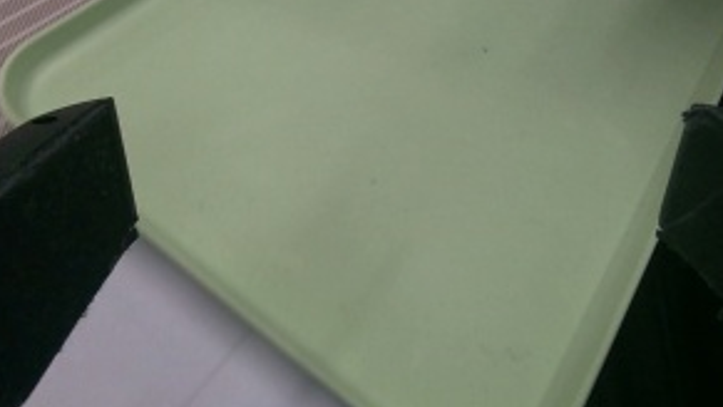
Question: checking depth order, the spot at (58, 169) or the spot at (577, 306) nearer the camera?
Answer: spot at (58, 169)

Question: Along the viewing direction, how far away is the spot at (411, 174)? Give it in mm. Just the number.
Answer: 235

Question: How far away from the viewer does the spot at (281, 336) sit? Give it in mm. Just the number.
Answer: 195

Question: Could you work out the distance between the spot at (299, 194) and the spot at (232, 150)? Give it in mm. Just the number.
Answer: 36

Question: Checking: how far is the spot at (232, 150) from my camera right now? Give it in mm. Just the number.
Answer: 231

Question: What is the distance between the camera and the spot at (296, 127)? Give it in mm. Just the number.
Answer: 240

